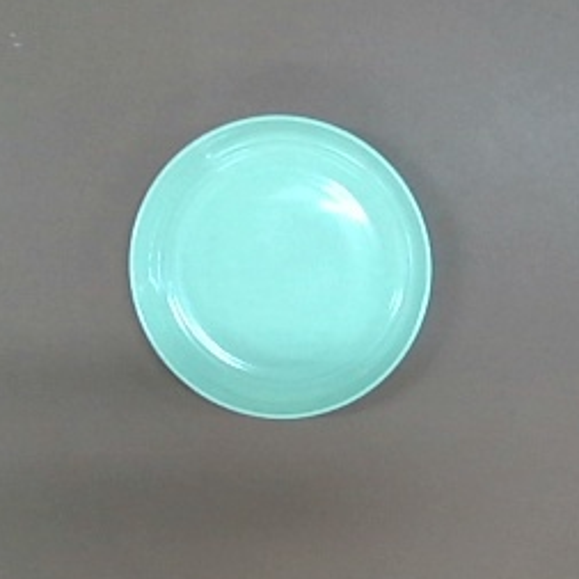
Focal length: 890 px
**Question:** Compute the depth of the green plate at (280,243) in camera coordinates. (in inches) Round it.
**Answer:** 24

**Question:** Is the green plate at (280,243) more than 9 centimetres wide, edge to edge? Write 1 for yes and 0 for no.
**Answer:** 1

